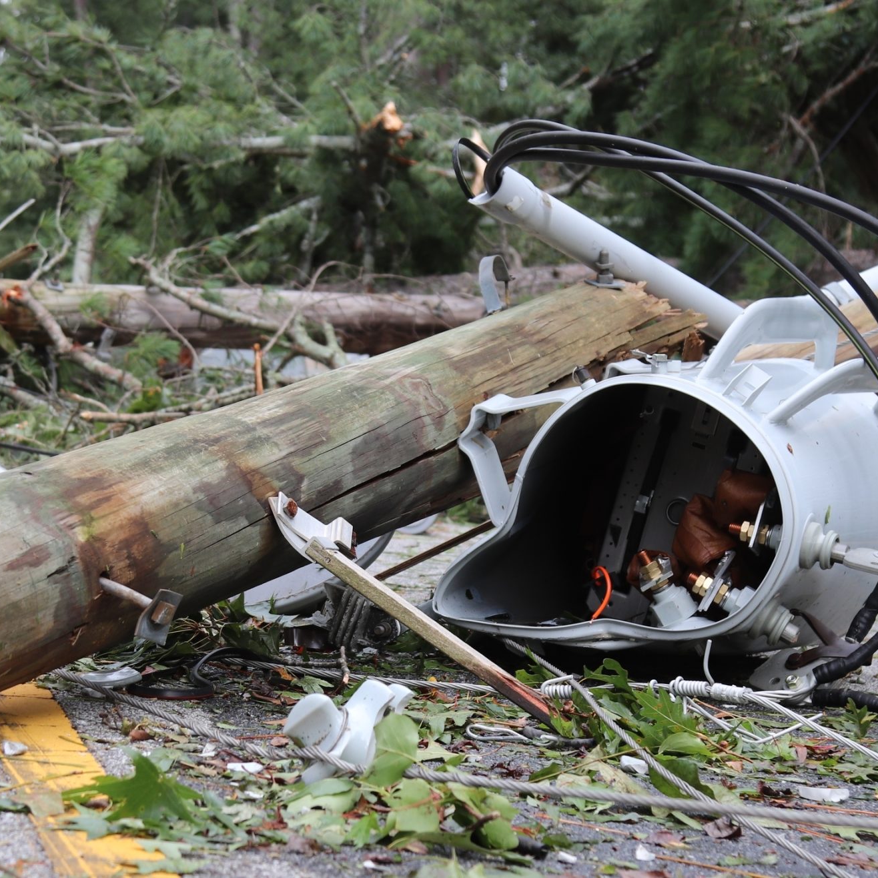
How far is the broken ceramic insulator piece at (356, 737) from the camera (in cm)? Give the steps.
Edges: (284, 733), (413, 694)
Real span ≈ 21.9 cm
Span in the image = √((413 - 284)² + (733 - 694)²) = 135 px
Focal length ≈ 1230 px
Distance from the camera = focal length · real span / span in the image = 1230 · 21.9 / 135 = 199.5 cm
